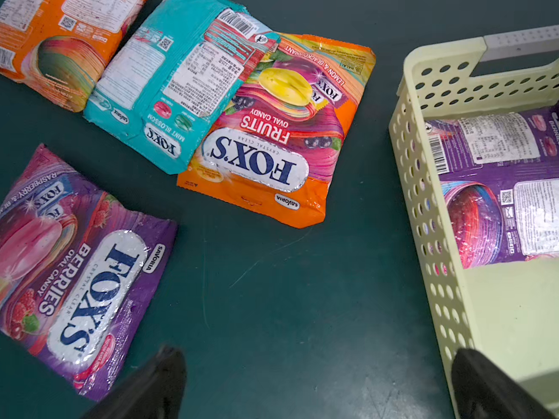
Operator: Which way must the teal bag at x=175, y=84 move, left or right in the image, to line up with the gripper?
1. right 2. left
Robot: 1
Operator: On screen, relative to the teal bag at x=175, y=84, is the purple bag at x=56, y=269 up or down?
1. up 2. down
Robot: 2
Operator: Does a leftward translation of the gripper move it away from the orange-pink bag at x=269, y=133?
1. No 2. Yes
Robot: 1
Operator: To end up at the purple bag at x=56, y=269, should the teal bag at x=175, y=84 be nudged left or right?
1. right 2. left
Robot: 2
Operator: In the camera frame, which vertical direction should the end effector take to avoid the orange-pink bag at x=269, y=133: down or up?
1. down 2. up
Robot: 1
